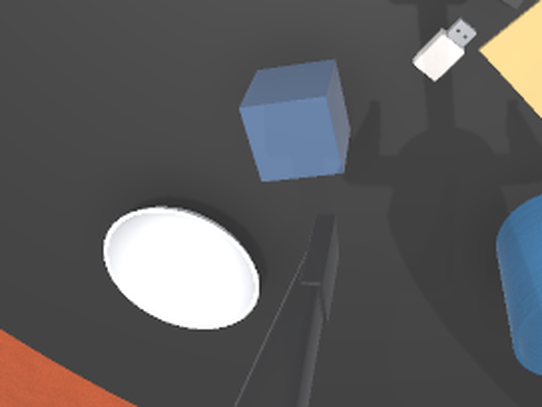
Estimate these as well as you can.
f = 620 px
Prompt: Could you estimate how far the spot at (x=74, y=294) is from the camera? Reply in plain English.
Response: It's roughly 51.2cm from the lens.

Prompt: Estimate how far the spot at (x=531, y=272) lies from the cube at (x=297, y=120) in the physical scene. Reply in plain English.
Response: I'd say 15.9cm.

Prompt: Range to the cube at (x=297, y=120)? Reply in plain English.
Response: Close to 31.5cm.

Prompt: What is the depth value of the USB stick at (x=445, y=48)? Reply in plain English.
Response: About 31.3cm from the camera.

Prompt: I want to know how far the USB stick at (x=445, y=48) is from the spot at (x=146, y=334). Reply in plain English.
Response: They're about 35.2cm apart.

